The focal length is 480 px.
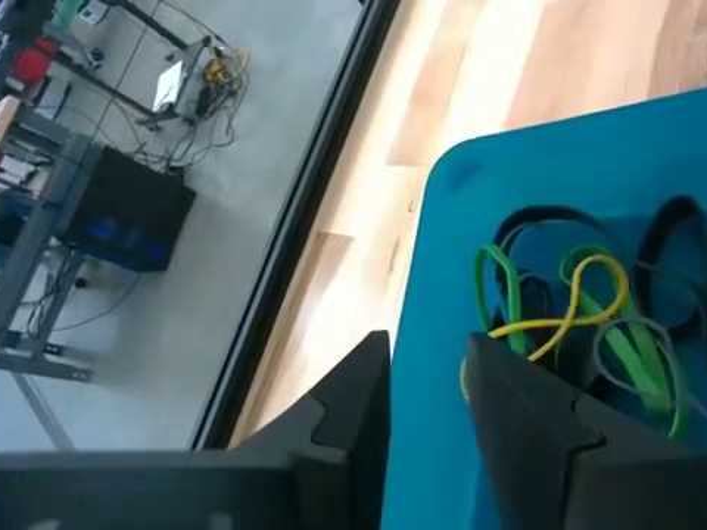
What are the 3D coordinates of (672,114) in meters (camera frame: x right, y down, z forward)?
(0.104, -0.049, 0.148)

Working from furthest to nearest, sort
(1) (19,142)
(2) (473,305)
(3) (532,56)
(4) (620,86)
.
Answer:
1. (1) (19,142)
2. (3) (532,56)
3. (4) (620,86)
4. (2) (473,305)

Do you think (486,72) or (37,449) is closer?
(486,72)

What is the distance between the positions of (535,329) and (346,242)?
0.560ft

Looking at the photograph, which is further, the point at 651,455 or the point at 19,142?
the point at 19,142

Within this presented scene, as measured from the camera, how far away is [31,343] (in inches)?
106.01

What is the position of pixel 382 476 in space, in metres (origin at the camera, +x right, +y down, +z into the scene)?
(0.005, 0.039, 0.087)

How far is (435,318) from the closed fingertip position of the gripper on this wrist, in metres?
0.090

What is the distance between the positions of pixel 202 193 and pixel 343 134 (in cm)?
238.0

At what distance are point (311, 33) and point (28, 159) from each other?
1702 millimetres

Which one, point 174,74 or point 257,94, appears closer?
point 257,94

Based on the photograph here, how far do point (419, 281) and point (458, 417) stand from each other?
0.061 meters

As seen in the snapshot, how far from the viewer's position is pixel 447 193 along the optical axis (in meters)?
0.211

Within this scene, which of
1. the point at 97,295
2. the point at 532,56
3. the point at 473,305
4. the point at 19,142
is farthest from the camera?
the point at 97,295

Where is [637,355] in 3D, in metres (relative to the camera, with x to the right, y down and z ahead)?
(0.107, 0.034, 0.171)

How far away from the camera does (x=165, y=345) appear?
7.509 feet

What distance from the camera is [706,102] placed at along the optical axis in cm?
14.0

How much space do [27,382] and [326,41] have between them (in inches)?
115.47

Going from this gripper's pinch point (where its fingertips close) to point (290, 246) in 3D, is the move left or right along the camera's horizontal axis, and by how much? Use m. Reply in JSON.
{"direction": "left", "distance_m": 0.063}

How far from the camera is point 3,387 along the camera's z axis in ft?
11.556

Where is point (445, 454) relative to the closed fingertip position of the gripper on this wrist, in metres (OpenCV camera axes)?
(0.021, 0.058, 0.086)

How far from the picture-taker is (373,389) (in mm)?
77

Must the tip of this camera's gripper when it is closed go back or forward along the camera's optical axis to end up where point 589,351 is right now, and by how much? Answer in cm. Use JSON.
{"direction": "forward", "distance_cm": 7.0}

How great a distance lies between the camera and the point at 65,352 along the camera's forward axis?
3.033 metres

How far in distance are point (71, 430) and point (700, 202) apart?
3.090 metres

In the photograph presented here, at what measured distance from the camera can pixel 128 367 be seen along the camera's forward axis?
2454 millimetres

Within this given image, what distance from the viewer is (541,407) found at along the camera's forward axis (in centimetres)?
6.8
